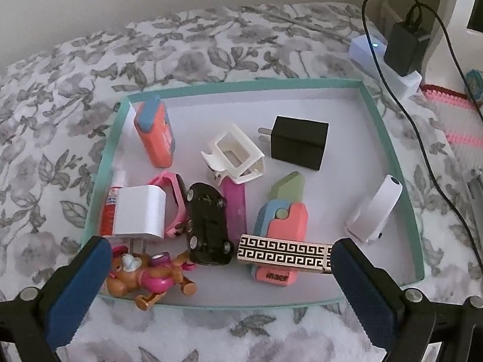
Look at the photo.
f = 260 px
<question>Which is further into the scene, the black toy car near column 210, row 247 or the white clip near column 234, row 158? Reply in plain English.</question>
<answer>Between the black toy car near column 210, row 247 and the white clip near column 234, row 158, the one lying at greater depth is the white clip.</answer>
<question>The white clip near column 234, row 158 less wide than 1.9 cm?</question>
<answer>no</answer>
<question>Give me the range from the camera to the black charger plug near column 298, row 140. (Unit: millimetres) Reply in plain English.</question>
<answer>From the lens, the black charger plug near column 298, row 140 is about 226 mm away.</answer>
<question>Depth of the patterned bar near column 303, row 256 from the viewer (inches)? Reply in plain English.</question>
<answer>From the lens, the patterned bar near column 303, row 256 is about 6.9 in away.</answer>
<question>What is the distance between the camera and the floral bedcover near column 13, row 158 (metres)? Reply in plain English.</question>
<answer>The distance between the lens and the floral bedcover near column 13, row 158 is 0.329 m.</answer>
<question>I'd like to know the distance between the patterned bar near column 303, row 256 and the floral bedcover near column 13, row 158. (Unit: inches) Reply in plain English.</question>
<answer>Between the patterned bar near column 303, row 256 and the floral bedcover near column 13, row 158, the distance is 16.8 in.</answer>
